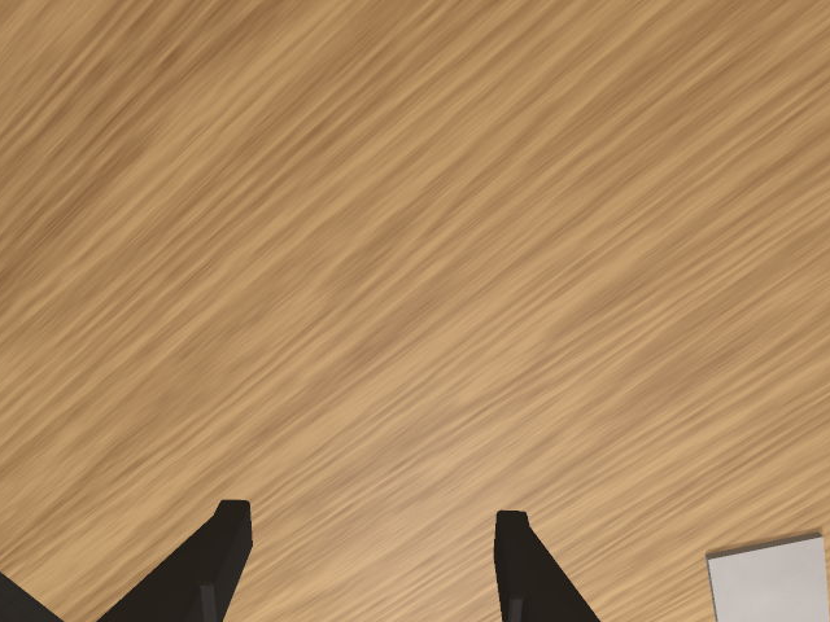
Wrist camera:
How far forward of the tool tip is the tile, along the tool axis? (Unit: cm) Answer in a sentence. To be level with the tile, the gripper must still advance 11.8 cm.
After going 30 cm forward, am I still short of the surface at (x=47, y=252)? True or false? False.
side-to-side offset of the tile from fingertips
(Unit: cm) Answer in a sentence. The left/right gap between the gripper fingers and the tile measures 16.8 cm right.
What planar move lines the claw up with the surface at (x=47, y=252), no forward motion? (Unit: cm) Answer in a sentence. The end effector points straight at the surface at (x=47, y=252) after shifting 13.6 cm left and 3.5 cm up.
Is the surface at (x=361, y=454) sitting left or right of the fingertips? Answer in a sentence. Relative to the gripper, the surface at (x=361, y=454) is on the left.
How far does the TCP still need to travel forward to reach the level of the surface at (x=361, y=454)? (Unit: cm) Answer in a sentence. The surface at (x=361, y=454) lies ahead of the gripper tips, along the gripper axis, by 11.9 cm.
